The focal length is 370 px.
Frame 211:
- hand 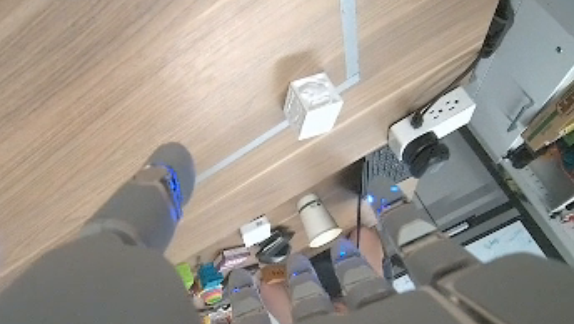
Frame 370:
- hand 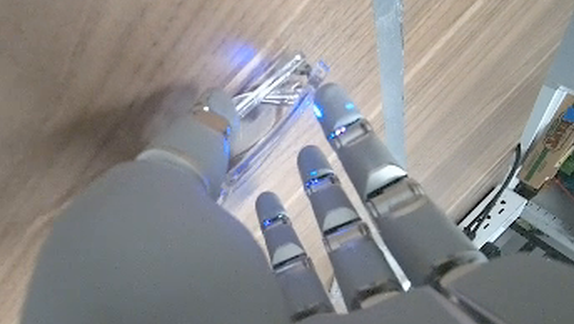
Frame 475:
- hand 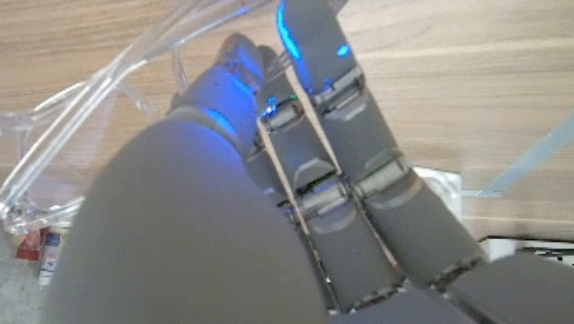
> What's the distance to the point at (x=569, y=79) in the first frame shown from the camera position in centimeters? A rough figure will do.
172
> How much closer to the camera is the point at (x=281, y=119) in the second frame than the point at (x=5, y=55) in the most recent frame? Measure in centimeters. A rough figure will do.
3
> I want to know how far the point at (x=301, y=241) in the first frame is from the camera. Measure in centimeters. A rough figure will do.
125
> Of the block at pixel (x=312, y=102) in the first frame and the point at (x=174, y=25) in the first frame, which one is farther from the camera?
block at pixel (x=312, y=102) in the first frame
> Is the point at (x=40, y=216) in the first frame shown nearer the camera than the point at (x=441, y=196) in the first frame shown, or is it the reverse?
point at (x=40, y=216) in the first frame shown
